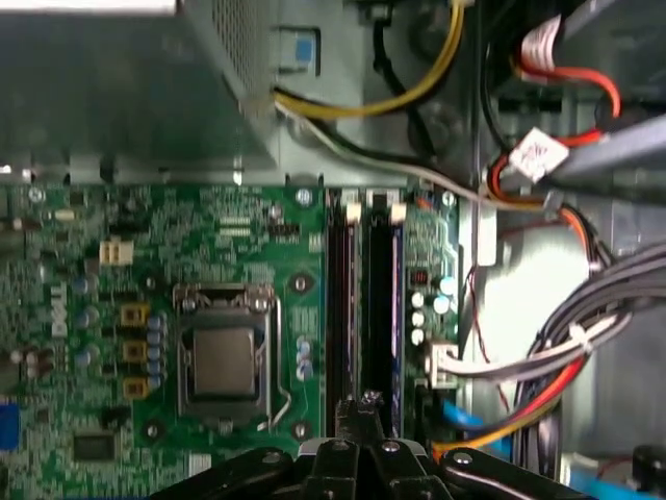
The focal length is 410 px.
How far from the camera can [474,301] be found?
0.22 m

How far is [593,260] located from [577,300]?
0.072 feet

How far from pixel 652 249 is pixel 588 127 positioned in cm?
9.3

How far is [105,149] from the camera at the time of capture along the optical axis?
0.548ft

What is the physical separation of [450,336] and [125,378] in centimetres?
16.5

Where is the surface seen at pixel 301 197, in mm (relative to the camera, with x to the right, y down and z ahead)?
(-15, -29, 207)

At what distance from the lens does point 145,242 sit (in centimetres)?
20.6

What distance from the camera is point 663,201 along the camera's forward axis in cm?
14.4

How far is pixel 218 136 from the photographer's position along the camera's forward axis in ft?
0.48

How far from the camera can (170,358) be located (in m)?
0.20

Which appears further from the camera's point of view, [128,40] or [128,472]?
[128,472]

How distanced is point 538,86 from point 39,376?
0.28m

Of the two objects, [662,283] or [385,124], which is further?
[385,124]

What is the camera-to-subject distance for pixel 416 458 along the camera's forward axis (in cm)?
9.9

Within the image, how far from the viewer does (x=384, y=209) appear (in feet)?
0.66

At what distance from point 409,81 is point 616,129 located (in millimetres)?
111

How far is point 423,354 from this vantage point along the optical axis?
20.1 centimetres

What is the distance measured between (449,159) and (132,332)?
0.18 m

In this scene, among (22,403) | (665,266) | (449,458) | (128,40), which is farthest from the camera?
(22,403)

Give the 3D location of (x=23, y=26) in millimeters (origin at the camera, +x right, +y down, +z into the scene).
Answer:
(-53, -39, 70)

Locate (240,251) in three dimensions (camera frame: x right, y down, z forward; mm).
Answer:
(-46, -2, 207)

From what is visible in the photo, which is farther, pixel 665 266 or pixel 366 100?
pixel 366 100

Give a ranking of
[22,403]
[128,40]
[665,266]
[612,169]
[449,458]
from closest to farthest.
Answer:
[128,40] → [449,458] → [612,169] → [665,266] → [22,403]
